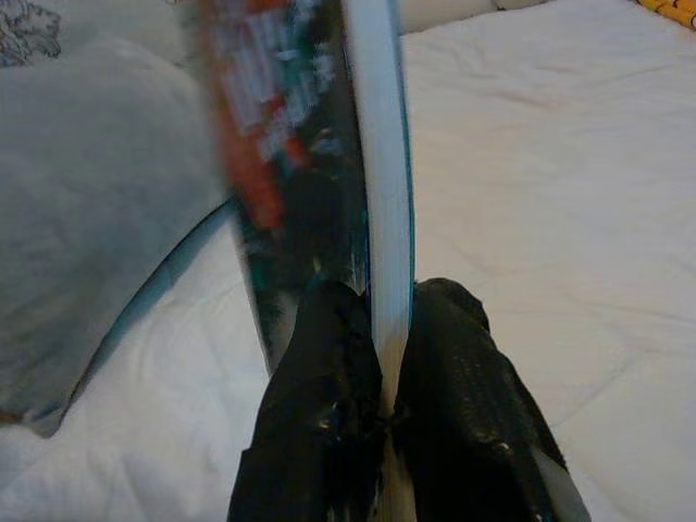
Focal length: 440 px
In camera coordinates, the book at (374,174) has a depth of 0.070 m.
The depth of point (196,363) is 0.363 m.
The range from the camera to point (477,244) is 0.414 m.
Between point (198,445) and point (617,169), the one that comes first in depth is point (198,445).
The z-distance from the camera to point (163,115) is 0.450 m.
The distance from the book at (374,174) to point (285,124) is 0.049 m.
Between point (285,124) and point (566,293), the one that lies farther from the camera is point (566,293).
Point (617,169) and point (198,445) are 0.477 m apart.
